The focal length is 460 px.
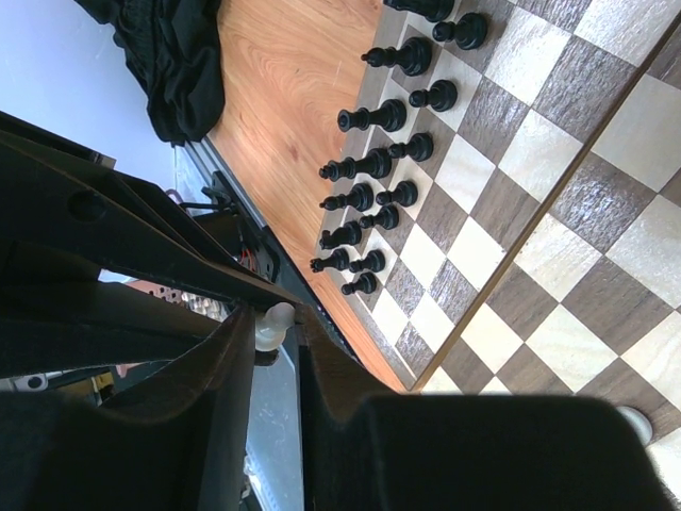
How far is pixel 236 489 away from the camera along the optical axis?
4.06 inches

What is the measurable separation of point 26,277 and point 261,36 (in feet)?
1.297

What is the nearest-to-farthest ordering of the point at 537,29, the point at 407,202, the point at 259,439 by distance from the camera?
the point at 537,29
the point at 407,202
the point at 259,439

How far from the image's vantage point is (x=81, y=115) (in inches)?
26.69

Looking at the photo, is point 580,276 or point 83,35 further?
point 83,35

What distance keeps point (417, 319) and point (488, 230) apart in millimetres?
87

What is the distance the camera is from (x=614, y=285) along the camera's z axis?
0.192 m

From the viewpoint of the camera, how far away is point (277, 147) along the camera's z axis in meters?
0.474

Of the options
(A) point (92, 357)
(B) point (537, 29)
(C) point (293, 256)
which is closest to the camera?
(A) point (92, 357)

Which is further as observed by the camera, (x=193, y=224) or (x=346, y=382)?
(x=193, y=224)

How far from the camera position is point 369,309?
346mm

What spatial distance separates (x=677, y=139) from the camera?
16.4cm

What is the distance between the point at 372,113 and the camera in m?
0.270

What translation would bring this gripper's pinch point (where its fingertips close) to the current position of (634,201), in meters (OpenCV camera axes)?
(0.129, -0.038, 0.031)

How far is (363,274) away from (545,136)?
163 millimetres

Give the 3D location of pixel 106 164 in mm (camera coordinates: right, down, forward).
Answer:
(-87, -34, 161)

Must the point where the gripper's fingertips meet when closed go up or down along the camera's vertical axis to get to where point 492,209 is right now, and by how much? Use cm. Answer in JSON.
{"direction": "up", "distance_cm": 4.1}

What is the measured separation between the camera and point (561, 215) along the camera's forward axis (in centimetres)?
20.3

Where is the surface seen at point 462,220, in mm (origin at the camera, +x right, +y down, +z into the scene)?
(64, -18, 251)

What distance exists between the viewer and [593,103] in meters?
0.182

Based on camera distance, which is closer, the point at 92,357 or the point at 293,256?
the point at 92,357

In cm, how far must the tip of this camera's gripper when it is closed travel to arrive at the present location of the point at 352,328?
28.3

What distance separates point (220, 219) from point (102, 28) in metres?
0.335

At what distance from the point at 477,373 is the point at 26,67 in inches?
27.35

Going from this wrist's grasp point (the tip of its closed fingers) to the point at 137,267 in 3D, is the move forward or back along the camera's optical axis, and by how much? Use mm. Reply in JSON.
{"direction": "back", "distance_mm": 25}

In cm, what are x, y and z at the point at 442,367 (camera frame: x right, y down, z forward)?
(6.1, 6.9, 28.9)

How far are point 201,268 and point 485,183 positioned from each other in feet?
0.505
